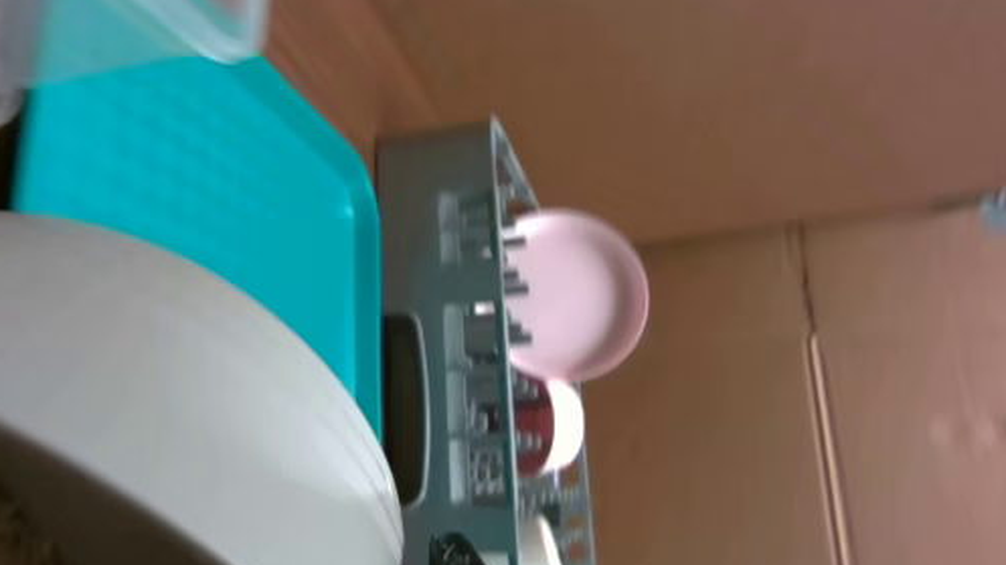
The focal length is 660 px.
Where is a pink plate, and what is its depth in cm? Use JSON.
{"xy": [581, 310], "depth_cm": 71.7}
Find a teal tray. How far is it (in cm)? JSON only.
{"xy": [181, 152], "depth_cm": 31.5}
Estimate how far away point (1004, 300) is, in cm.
99.1
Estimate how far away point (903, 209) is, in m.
1.05
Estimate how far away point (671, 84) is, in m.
0.74
